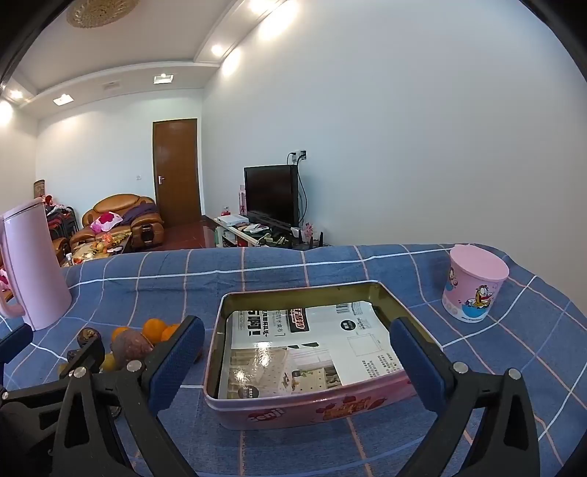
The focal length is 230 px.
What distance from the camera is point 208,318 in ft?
0.91

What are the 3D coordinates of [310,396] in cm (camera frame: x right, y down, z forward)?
(1.0, 9.8, 13.2)

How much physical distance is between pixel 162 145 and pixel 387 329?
445.1 centimetres

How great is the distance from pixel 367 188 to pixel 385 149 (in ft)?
0.82

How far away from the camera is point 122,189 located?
9.823ft

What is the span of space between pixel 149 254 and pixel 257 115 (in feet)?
7.05

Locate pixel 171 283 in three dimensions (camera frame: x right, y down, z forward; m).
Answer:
(-0.186, 0.045, 0.298)

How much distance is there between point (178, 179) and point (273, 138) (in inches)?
107.25

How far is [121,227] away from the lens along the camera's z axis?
2.42 meters

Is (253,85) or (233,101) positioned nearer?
(253,85)

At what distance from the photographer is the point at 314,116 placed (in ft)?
4.53

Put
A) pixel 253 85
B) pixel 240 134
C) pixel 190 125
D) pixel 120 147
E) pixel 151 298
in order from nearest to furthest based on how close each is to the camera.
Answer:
pixel 151 298
pixel 253 85
pixel 240 134
pixel 120 147
pixel 190 125

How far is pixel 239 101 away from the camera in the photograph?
220.2 cm

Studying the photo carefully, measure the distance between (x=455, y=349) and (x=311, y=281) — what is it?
217 mm

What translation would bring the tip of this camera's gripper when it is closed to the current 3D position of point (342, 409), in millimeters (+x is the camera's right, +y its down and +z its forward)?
(35, 87, 14)

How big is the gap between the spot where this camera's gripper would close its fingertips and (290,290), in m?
0.15

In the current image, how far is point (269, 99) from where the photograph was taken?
1.73 m

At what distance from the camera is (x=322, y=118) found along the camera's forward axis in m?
1.33

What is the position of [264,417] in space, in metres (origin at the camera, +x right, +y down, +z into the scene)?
(-0.023, 0.120, 0.132)

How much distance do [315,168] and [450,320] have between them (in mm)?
1420

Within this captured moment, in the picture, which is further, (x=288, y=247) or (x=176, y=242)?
(x=176, y=242)

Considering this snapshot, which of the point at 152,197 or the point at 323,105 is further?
the point at 152,197

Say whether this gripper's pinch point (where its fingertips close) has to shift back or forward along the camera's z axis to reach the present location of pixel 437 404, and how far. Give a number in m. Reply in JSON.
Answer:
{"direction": "back", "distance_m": 0.077}

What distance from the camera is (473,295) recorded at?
22.9 centimetres

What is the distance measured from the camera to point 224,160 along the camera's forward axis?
9.181ft

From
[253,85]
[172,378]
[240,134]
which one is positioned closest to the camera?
[172,378]

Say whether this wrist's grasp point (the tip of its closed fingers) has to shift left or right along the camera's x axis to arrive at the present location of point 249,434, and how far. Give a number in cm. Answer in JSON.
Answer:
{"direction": "left", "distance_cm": 3.8}
